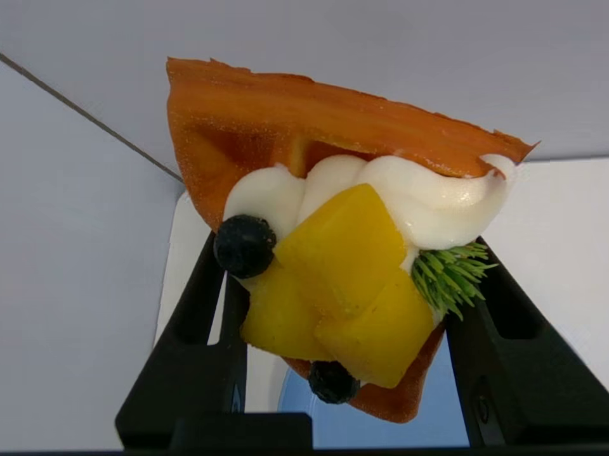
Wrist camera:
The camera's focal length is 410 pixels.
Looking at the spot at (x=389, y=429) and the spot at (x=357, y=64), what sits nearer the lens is the spot at (x=357, y=64).
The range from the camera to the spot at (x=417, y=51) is 210 mm.
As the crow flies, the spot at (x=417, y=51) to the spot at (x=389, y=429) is 240 mm.
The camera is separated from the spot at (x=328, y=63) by 224 mm.
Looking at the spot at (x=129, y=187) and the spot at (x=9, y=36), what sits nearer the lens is the spot at (x=9, y=36).
